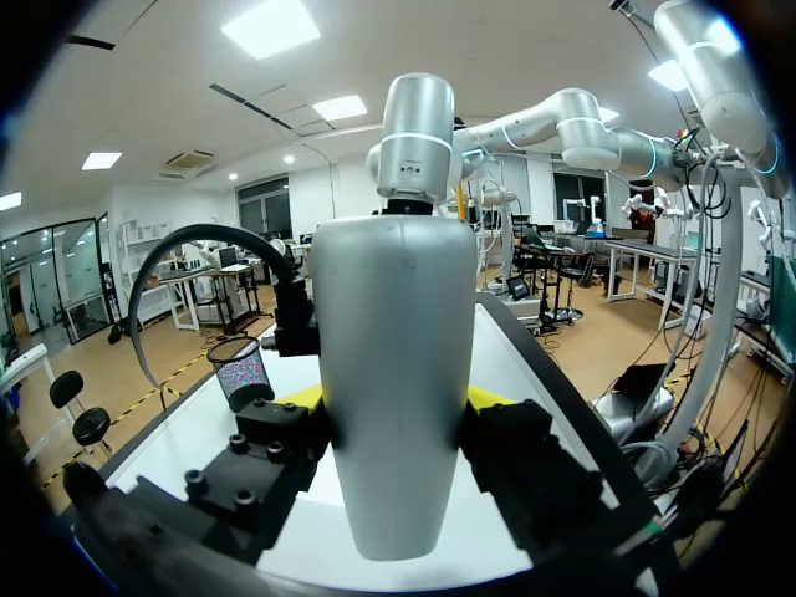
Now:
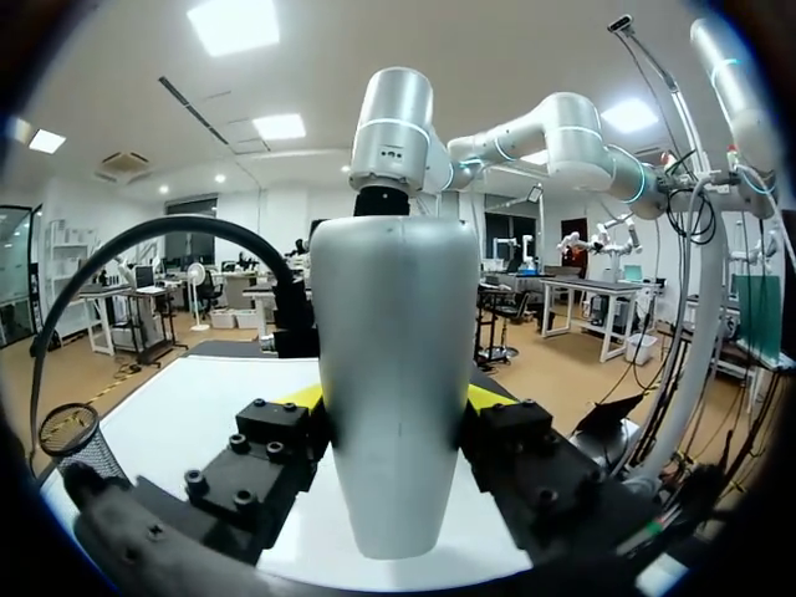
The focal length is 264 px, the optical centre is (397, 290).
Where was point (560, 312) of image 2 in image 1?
[627, 277]
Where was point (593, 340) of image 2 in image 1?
[655, 307]
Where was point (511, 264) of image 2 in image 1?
[581, 226]
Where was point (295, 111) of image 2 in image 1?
[353, 93]
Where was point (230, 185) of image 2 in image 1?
[300, 164]
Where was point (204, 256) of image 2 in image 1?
[282, 232]
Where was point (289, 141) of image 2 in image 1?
[352, 119]
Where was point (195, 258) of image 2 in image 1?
[273, 234]
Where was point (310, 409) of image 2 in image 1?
on the gripper
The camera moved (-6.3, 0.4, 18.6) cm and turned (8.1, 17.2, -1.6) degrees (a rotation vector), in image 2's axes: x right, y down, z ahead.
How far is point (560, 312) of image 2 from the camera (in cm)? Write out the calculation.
In image 1: (627, 277)
Lens distortion: too large to triangulate
Depth ≈ 428.4 cm
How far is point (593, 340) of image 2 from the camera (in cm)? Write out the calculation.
In image 1: (655, 307)
Lens distortion: too large to triangulate
Depth ≈ 273.0 cm
